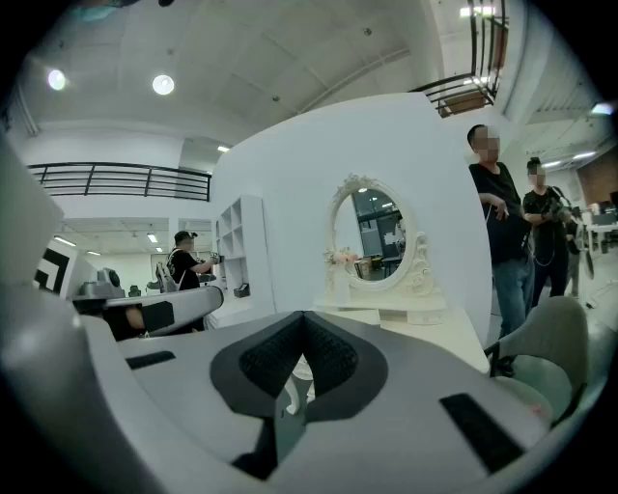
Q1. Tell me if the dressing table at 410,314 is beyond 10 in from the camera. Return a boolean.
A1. True

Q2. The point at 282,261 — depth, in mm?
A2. ~1352 mm.

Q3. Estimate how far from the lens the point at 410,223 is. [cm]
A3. ~64.6 cm.

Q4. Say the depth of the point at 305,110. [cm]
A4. ~385.3 cm.

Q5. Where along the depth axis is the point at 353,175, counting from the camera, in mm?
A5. ~807 mm.

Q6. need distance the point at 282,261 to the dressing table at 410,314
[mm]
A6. ~1083 mm.

